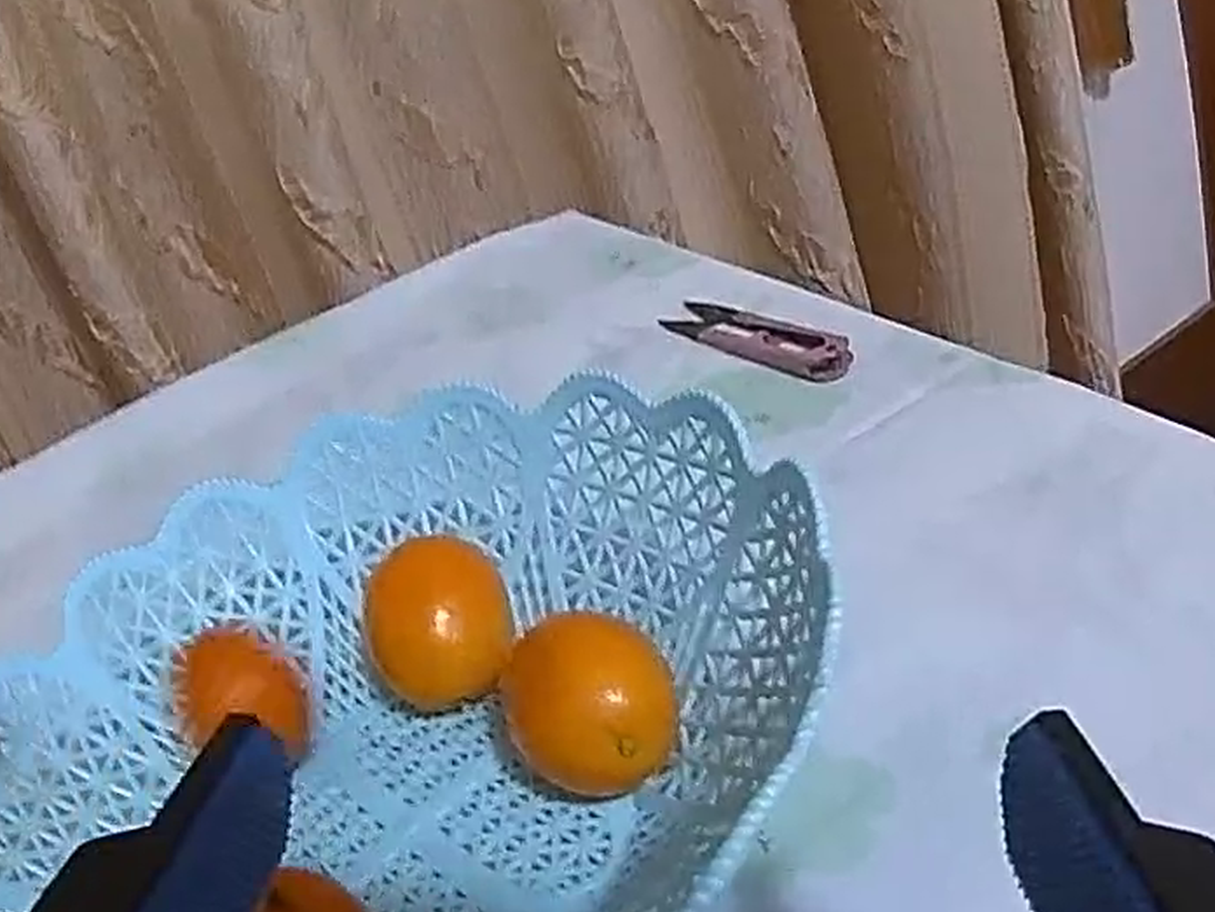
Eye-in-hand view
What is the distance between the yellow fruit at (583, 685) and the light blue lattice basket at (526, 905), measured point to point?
4.7 cm.
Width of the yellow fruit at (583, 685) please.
3.6 cm.
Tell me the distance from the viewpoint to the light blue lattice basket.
20.2 cm.
